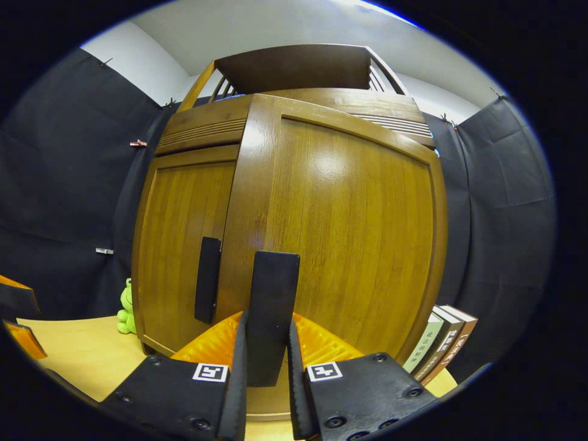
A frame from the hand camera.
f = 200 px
Taking depth into account, the point at (282, 197) and the point at (206, 250) are 0.154 meters apart.
Seen from the camera, of the point at (206, 250) and the point at (282, 197) the further one is the point at (206, 250).
The point at (139, 283) and the point at (251, 246) sit about 0.361 meters from each other.
Measured from the camera, the point at (251, 246) is 0.167 meters away.
The point at (139, 283) appears at a camera distance of 0.316 meters.
Of the two, the point at (296, 157) and the point at (198, 351), the one nearest the camera is the point at (198, 351).
As far as I can tell, the point at (121, 139) is 0.689 meters from the camera.
